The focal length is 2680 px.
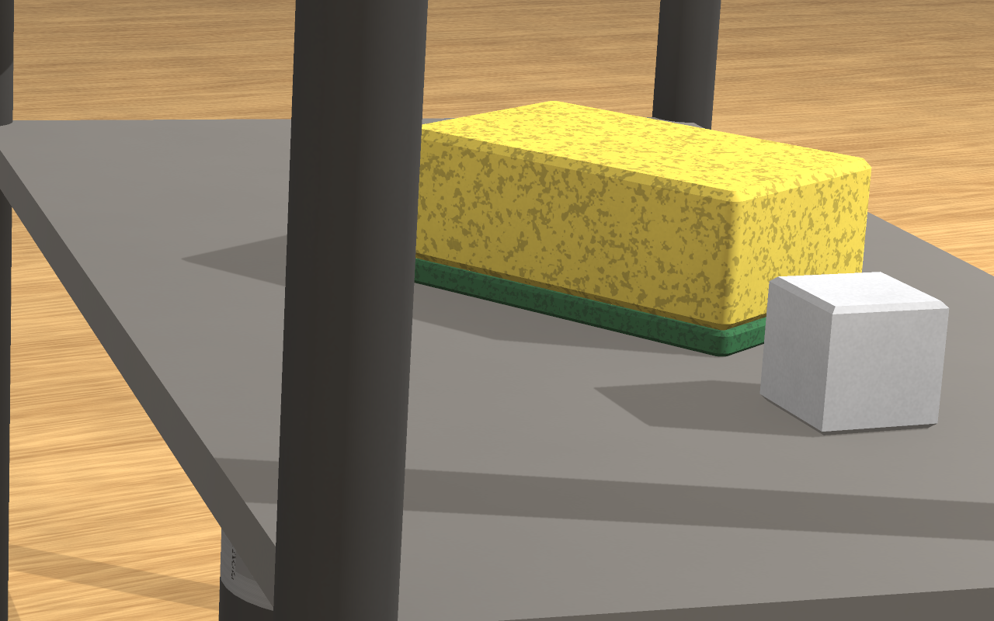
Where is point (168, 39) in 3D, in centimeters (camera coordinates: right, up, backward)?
(-27.8, 22.9, -227.0)

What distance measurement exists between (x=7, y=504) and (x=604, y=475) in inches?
15.13

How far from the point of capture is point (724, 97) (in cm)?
214.7

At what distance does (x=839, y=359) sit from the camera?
55.2 centimetres

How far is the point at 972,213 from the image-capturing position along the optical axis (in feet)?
5.796

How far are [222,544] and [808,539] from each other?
36.2cm

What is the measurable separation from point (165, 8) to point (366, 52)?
81.43 inches

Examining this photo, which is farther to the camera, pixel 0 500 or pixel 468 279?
pixel 0 500

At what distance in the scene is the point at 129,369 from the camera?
1.979ft

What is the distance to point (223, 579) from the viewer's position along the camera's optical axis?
32.50 inches

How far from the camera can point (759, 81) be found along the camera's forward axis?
2.234 metres

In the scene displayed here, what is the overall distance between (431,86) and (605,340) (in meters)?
1.513

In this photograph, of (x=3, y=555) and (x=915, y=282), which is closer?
(x=915, y=282)

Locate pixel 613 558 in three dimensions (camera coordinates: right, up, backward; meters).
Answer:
(0.021, -0.044, -0.477)

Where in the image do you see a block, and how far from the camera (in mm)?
(853,352), 553 mm

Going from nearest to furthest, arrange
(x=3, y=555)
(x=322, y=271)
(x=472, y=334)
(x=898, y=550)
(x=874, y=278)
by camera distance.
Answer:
(x=322, y=271) < (x=898, y=550) < (x=874, y=278) < (x=472, y=334) < (x=3, y=555)

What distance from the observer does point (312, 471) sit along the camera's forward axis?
16.52 inches

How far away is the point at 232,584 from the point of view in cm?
81.8
